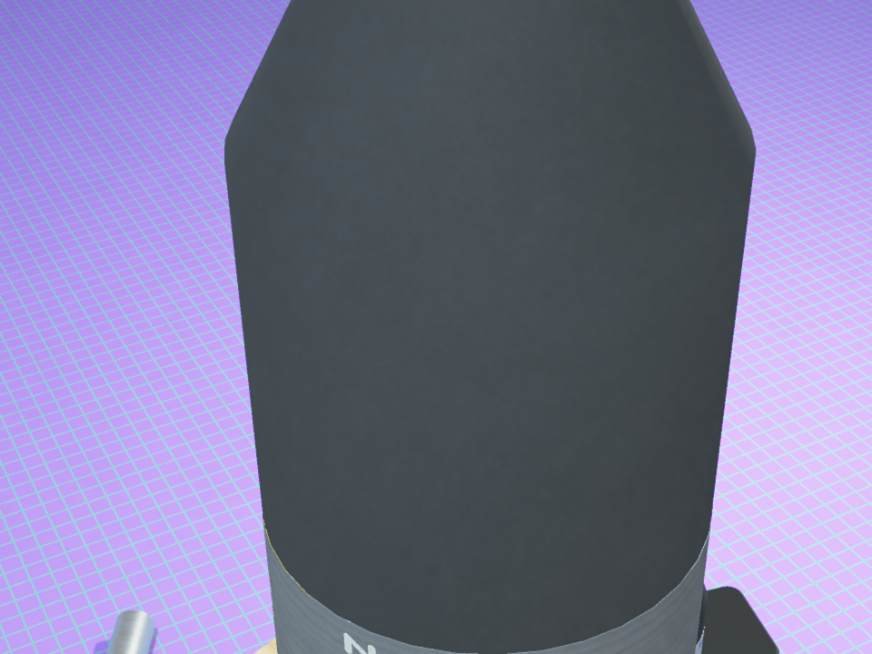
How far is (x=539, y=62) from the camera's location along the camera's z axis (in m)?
0.208

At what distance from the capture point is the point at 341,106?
216mm

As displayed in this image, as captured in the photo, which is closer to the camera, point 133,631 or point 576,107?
point 576,107

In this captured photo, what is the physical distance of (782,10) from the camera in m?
1.890

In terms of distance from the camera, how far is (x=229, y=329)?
132.6cm

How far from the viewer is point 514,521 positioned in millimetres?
239

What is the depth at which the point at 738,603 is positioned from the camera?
102.9 cm

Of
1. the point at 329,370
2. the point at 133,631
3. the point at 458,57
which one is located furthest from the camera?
the point at 133,631

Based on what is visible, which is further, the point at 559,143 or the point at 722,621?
the point at 722,621

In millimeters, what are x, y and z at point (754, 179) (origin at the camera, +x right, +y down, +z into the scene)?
(329, -153, 1534)

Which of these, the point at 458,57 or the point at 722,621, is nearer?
the point at 458,57

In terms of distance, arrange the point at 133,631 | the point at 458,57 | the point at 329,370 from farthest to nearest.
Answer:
the point at 133,631 > the point at 329,370 > the point at 458,57

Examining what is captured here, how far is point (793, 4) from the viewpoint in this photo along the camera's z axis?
1.906m

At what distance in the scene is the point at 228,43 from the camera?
183.2cm

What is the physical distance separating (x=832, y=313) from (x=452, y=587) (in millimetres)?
1142

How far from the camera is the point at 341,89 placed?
216 mm

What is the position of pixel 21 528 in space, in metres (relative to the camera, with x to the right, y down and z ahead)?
(-0.312, 0.151, 1.115)

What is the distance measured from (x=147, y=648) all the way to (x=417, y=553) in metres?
0.793

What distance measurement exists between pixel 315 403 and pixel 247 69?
157.8 cm

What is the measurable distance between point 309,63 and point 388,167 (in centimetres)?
2.2

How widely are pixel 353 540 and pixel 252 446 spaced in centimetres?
95.2

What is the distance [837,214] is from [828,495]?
42.9 centimetres

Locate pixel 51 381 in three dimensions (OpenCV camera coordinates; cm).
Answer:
(-32.8, 4.6, 126.6)
